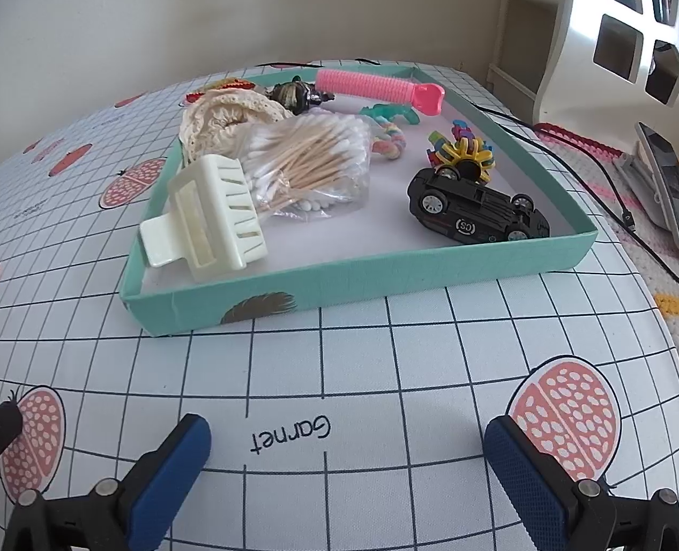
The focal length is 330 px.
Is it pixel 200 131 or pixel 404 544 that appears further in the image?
pixel 200 131

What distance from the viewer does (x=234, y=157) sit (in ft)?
0.614

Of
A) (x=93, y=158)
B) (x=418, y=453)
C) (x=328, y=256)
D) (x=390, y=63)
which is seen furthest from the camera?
(x=390, y=63)

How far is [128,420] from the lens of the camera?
0.357 ft

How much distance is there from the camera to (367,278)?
13.0 centimetres

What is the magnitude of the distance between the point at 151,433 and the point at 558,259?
0.676 ft

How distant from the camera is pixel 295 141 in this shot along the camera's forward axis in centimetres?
16.9

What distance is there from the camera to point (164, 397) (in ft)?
0.382

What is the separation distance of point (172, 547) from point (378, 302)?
13.4cm

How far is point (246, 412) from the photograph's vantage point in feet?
0.372

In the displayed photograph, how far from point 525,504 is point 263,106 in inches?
9.93

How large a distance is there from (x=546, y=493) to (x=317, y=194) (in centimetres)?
16.2

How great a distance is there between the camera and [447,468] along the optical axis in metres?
0.098

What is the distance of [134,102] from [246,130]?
42.0cm

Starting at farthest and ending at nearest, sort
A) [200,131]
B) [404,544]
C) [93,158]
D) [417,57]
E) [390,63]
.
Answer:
[417,57] → [390,63] → [93,158] → [200,131] → [404,544]

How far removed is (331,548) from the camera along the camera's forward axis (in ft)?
0.264

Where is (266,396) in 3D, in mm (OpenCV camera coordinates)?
(-28, 46, 117)

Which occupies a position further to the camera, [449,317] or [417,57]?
[417,57]

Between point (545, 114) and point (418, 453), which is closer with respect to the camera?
point (418, 453)

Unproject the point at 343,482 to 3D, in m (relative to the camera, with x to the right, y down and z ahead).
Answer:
(0.001, 0.070, 0.096)

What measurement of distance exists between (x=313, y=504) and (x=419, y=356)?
7.1 cm

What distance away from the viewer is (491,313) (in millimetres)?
141

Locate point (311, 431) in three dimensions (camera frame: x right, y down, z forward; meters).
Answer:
(-0.010, 0.056, 0.108)
